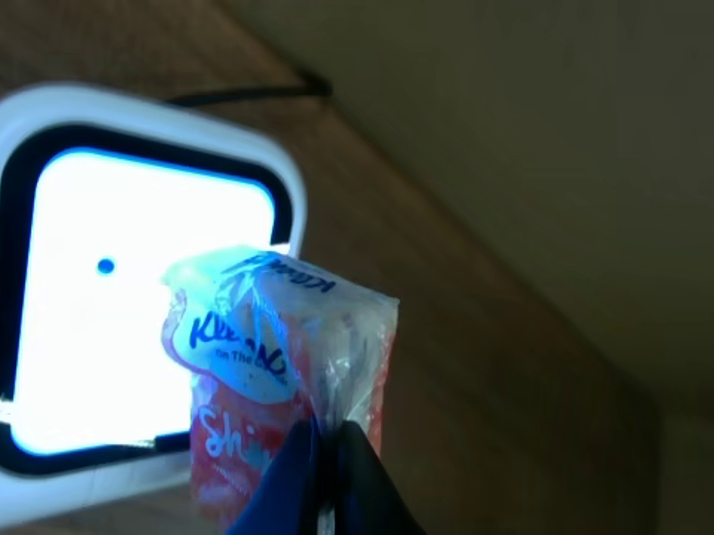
Of the point at 197,94 and the point at 51,443, the one nearer the lens is the point at 51,443.
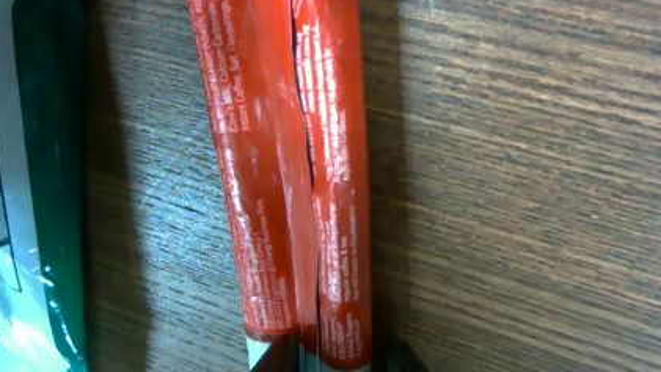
Of the point at 148,255 and the point at 555,93, the one nearer the lens is the point at 555,93.
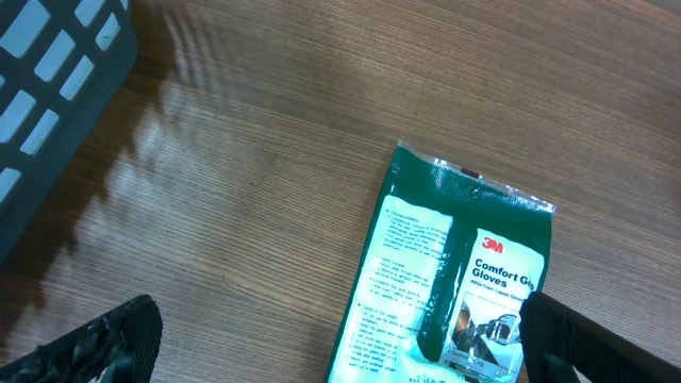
Of the point at 595,285 and the point at 581,336, the one nearer the lens is the point at 581,336.
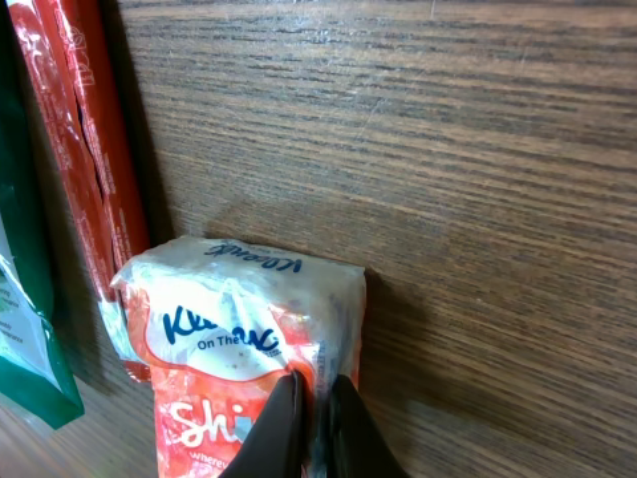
Of the point at 524,275 and the point at 51,213, the one nearer the lens is the point at 524,275.
